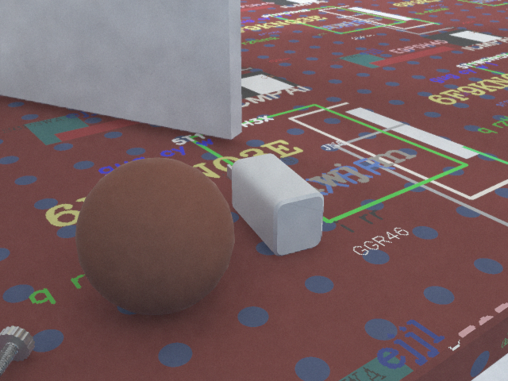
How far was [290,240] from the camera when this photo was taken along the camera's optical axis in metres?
0.243

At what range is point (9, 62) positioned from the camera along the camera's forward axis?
40.5 cm

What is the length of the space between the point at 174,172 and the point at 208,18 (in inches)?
6.13

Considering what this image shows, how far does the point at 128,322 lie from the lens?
208 millimetres

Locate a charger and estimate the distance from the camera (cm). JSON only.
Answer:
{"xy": [277, 203], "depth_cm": 23.3}

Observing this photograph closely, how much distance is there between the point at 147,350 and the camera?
0.196 metres

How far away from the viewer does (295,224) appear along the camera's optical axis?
240 millimetres

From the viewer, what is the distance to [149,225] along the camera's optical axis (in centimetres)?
18.0

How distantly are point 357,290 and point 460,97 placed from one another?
26.7 centimetres

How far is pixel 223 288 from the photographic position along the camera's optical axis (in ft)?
0.742

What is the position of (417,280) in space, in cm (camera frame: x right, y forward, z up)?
(6.6, 23.1, -3.7)

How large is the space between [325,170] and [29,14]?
22.3cm

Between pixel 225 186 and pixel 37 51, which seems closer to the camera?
pixel 225 186

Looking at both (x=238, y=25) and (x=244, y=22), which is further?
(x=244, y=22)

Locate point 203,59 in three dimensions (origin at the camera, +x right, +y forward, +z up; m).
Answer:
(-0.029, 0.332, 0.077)

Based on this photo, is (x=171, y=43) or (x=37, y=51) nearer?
(x=171, y=43)

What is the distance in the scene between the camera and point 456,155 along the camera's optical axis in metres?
0.340

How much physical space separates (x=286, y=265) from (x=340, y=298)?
0.030 m
